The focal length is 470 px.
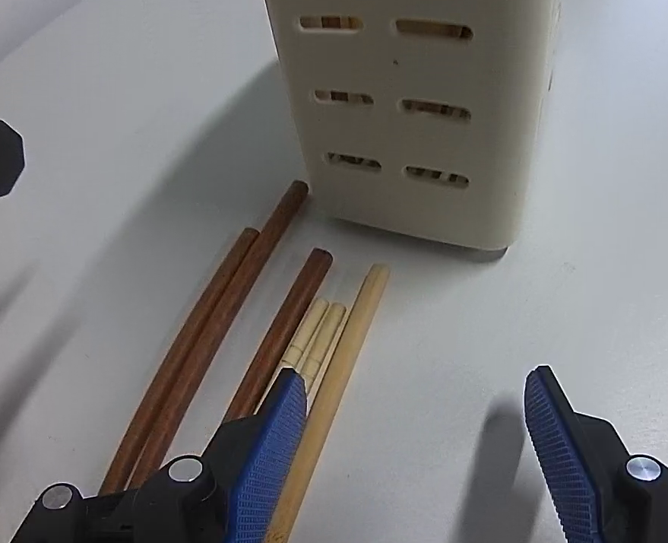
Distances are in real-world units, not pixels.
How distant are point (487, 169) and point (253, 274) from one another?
81mm

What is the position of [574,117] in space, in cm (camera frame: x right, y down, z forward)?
(10.4, -6.9, 17.9)

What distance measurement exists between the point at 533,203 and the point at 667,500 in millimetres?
117

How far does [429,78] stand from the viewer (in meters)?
0.108

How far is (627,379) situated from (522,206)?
6.2cm

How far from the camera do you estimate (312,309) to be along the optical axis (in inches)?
5.65

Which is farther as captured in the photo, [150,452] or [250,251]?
[250,251]

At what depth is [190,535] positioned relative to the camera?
0.218 feet

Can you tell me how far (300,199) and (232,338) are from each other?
5.9 centimetres

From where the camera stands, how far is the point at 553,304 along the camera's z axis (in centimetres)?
12.8

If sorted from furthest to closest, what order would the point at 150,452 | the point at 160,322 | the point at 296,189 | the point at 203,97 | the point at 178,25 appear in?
the point at 178,25, the point at 203,97, the point at 296,189, the point at 160,322, the point at 150,452

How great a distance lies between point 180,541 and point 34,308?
148 mm

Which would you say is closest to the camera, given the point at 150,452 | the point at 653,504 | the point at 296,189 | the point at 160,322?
the point at 653,504

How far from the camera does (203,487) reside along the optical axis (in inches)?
2.99

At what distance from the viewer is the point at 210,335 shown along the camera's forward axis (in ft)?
0.469

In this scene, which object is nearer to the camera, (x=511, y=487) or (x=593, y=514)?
(x=593, y=514)

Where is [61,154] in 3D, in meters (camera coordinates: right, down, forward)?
(-0.168, -0.068, 0.240)

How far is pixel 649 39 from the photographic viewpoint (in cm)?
22.1

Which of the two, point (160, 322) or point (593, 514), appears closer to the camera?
point (593, 514)

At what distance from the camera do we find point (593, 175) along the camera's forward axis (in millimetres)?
156

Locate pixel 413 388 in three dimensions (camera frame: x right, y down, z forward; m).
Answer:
(0.021, 0.031, 0.121)

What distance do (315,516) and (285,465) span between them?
0.061 feet

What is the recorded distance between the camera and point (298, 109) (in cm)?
13.5
